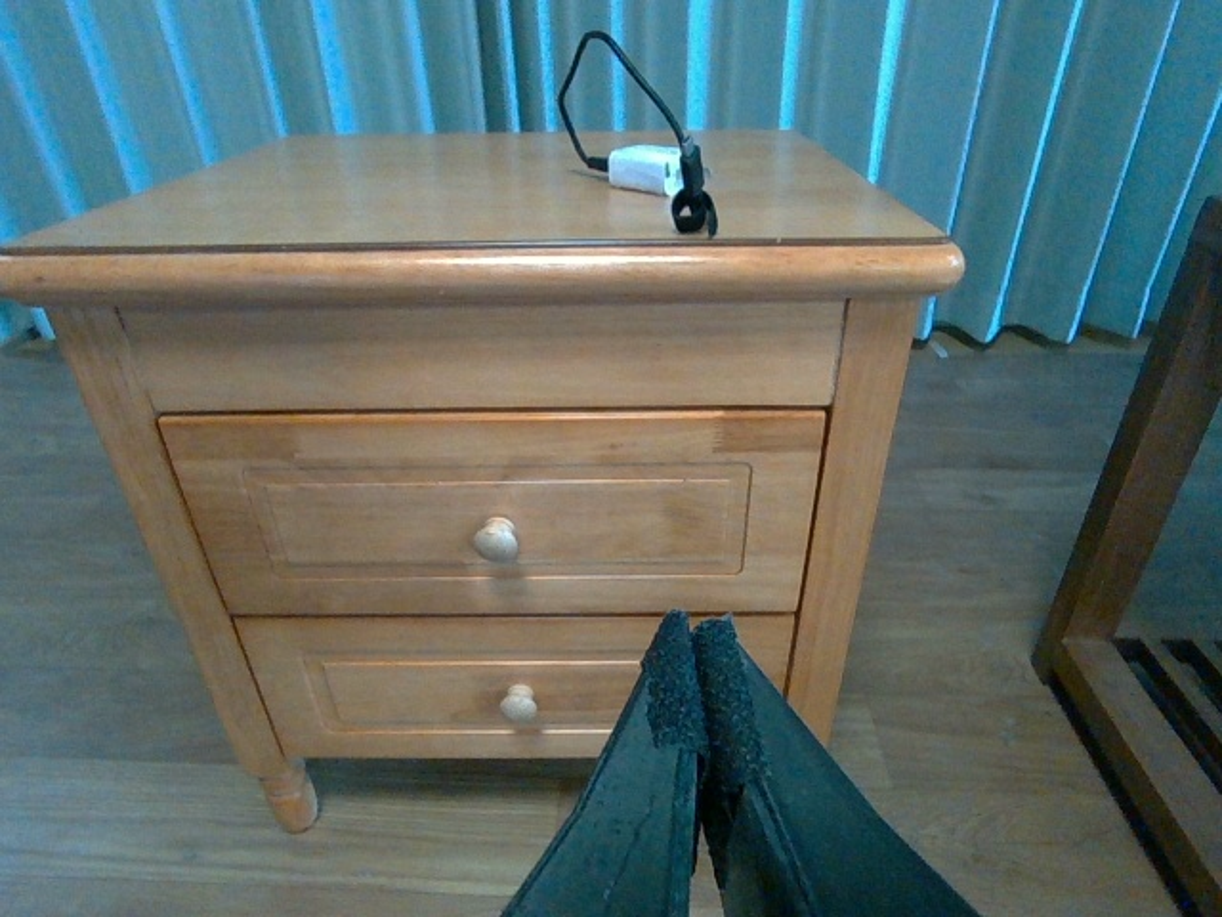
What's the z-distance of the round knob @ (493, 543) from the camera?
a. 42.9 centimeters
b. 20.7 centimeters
a.
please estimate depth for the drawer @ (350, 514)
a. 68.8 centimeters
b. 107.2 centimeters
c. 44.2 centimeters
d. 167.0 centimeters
c.
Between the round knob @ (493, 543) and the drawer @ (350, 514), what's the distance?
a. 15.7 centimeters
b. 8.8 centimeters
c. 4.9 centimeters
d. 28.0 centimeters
b.
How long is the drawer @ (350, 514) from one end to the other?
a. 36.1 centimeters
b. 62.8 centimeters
a.
